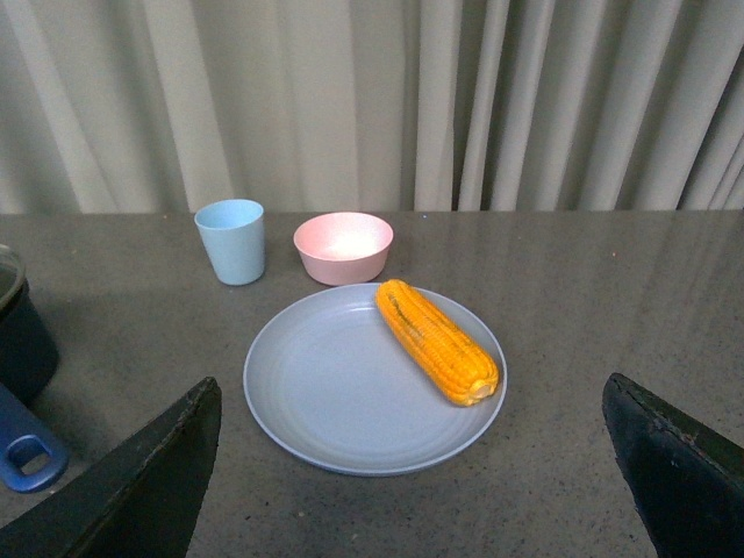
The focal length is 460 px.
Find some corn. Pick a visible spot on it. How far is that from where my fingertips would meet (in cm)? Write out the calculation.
Where the fingertips would meet: at (408, 388), depth: about 10.0 cm
Corn: at (463, 371), depth: about 37.1 cm
Forward = object depth - fingertip depth = 37.1 - 10.0 = 27.1 cm
Right of the fingertips: about 6.5 cm
Down from the fingertips: about 4.7 cm
Straight-line distance = sqrt(forward^2 + right^2 + down^2) = sqrt(27.1^2 + 6.5^2 + 4.7^2) = 28.3 cm
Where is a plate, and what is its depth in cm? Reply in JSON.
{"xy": [334, 388], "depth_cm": 40.8}
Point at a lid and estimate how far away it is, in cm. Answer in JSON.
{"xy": [12, 264], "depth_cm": 42.2}
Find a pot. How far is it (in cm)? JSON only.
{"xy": [35, 458], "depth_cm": 27.3}
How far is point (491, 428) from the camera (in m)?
0.38
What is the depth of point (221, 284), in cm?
56.0
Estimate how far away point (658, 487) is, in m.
0.08
